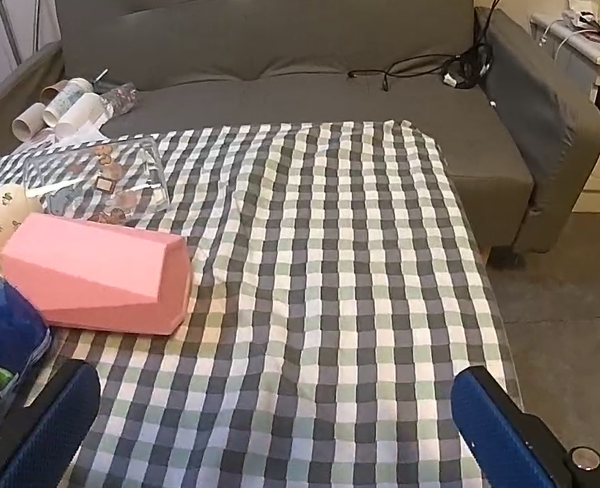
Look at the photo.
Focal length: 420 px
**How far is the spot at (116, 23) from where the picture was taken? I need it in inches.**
38.1 inches

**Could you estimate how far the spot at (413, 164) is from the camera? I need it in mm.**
320 millimeters

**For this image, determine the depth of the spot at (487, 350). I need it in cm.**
19.5 centimeters

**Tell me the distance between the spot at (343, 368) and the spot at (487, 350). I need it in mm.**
74 millimeters

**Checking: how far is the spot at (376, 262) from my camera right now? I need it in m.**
0.247 meters

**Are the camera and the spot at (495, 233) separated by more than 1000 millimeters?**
no

